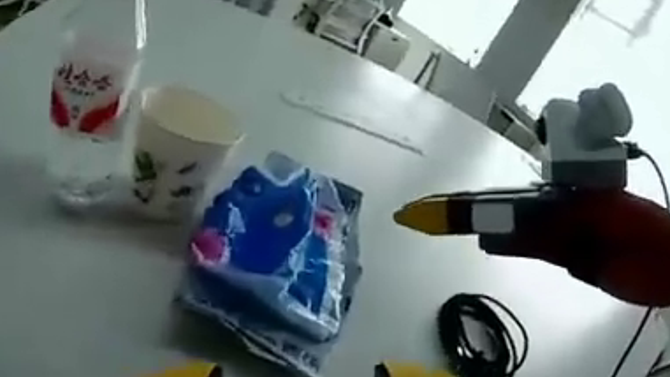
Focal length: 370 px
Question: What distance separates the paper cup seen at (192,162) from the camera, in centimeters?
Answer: About 22.3 cm.

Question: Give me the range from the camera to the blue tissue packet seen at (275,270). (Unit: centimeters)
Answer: I'd estimate 22.8 cm.

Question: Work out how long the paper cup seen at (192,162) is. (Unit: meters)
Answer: My estimate is 0.090 m.

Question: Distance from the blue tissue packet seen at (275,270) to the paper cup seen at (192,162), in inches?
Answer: 3.3 in

